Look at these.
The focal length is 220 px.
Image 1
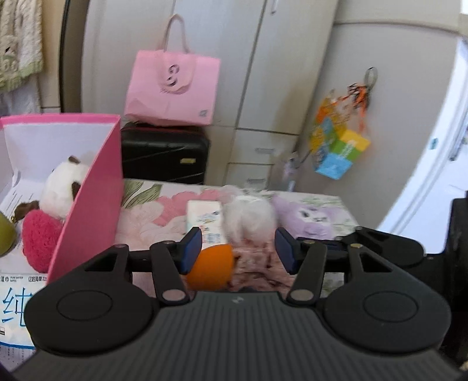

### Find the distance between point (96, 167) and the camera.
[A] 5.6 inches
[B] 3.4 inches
A

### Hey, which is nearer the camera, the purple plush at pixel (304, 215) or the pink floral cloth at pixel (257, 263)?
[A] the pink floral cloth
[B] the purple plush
A

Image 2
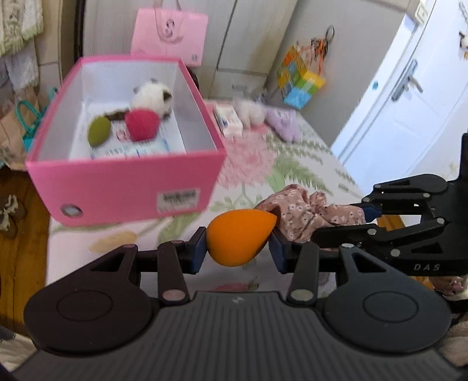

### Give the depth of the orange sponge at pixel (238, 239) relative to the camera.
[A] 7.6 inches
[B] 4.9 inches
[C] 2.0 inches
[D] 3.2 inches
B

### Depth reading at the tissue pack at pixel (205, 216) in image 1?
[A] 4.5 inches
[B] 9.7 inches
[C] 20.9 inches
B

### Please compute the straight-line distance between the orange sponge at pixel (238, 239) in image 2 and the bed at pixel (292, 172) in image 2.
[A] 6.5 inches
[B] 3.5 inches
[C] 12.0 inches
C

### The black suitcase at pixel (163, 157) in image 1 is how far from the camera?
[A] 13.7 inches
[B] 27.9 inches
B

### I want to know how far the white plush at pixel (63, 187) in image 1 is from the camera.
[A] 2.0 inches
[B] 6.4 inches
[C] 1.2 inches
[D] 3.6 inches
B

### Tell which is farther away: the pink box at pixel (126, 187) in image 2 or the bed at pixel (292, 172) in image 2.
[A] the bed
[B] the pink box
A

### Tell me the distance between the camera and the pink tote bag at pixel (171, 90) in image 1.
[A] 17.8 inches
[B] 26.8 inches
B

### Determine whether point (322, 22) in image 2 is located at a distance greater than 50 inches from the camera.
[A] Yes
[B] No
B

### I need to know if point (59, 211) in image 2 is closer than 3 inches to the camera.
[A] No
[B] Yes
A

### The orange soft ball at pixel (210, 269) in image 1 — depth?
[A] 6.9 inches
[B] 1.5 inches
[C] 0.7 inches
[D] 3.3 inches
A

